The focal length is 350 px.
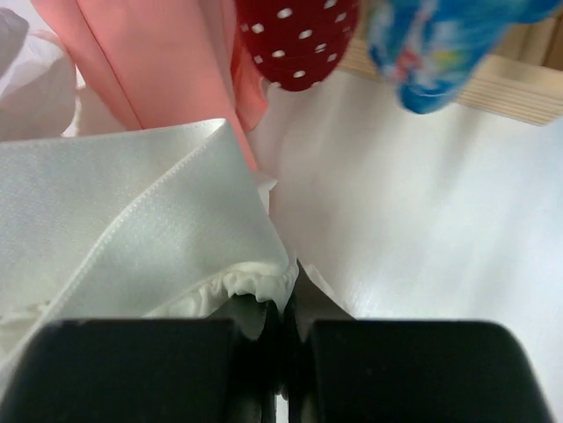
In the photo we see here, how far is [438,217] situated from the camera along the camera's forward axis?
29.1cm

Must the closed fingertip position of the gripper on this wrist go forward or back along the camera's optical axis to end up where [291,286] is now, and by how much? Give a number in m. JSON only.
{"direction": "back", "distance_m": 0.047}

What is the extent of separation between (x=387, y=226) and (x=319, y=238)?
0.059 m

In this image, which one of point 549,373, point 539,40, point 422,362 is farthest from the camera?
point 539,40

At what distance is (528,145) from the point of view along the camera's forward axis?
0.290 meters

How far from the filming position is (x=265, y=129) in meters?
0.322

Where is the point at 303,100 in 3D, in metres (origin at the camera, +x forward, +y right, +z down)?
(0.321, 0.017, -0.107)

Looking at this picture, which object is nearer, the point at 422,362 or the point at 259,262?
the point at 422,362

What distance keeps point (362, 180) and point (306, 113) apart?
0.081m

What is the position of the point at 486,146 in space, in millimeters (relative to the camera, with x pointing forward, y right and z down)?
(294, 173, -59)

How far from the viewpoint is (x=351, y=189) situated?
30.3 centimetres

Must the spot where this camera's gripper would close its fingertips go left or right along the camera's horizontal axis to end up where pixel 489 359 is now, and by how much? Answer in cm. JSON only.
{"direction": "right", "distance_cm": 2.1}

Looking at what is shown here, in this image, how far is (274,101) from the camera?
325mm

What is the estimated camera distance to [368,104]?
0.313 metres

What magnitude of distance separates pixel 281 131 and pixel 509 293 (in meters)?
0.236

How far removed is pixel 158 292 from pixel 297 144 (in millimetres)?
224

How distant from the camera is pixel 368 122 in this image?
1.018 feet

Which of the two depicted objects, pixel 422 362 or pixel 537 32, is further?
pixel 537 32

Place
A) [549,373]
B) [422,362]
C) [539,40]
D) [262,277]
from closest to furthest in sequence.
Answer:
[422,362], [262,277], [549,373], [539,40]

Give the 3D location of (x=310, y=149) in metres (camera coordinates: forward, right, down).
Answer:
(0.313, 0.023, -0.060)

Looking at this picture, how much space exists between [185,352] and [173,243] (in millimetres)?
91

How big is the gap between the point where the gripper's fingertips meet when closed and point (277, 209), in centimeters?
16.2

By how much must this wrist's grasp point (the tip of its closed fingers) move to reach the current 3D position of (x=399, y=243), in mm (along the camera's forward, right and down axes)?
(142, 99, 5)

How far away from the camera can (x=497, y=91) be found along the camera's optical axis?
0.265 m

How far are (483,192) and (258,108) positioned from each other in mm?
211

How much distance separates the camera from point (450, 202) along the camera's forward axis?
0.955 ft

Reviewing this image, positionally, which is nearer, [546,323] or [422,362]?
[422,362]
